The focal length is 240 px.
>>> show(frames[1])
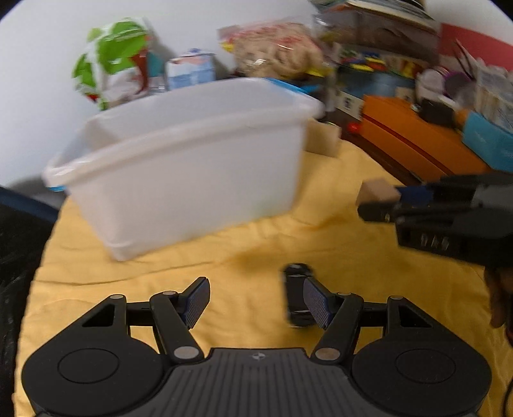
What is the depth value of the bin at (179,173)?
about 20.3 cm
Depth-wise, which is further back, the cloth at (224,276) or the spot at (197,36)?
the spot at (197,36)
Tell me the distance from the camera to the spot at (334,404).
about 4.1 cm
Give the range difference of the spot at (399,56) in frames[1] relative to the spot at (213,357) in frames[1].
about 36.8 cm
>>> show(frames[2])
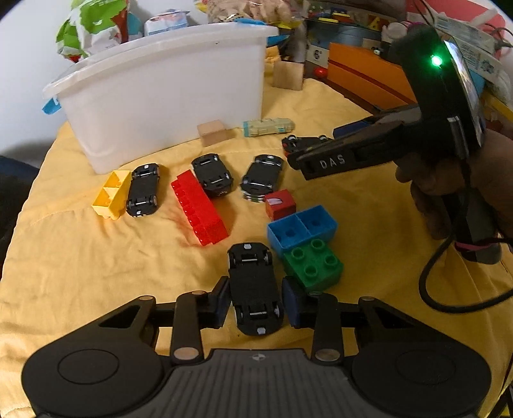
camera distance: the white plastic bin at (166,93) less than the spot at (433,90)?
no
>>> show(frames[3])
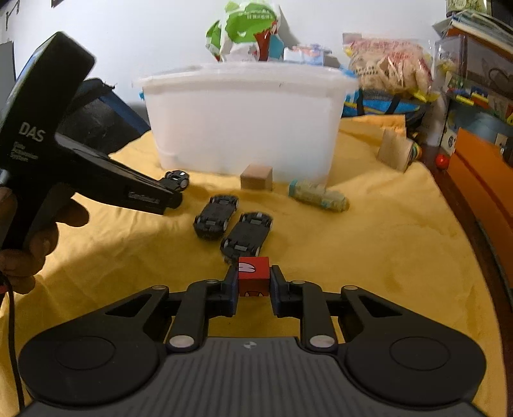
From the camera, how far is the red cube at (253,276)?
about 12.3 cm
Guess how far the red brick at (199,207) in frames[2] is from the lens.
about 18.3 cm
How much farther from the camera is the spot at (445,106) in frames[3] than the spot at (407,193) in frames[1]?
26.2 cm
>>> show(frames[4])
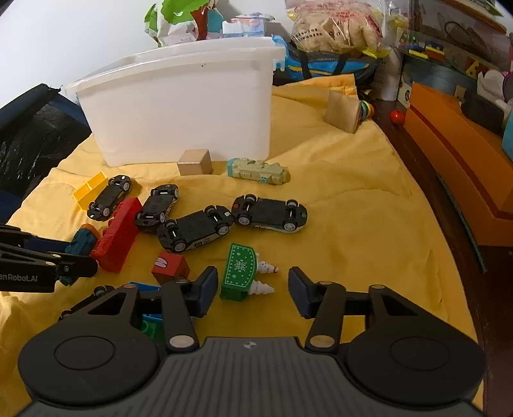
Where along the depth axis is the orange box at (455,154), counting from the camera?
about 23.9 cm
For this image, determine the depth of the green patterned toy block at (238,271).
about 15.3 cm
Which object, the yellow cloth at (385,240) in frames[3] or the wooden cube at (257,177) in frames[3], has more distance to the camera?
the wooden cube
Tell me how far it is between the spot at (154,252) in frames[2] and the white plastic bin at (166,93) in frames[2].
about 17.2 cm
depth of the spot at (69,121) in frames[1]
about 52.3 cm
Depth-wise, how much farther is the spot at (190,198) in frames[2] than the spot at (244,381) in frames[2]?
about 13.9 cm
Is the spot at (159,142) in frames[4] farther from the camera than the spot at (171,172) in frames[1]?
yes
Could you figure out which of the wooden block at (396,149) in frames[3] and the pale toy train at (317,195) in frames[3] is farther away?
the wooden block
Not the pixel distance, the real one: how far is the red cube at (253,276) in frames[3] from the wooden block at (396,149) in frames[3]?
about 34.8 cm
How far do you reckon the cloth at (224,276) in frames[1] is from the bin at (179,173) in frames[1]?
about 10.6 cm
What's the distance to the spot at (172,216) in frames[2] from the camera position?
about 20.5 cm
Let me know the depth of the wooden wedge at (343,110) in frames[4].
about 34.2 cm
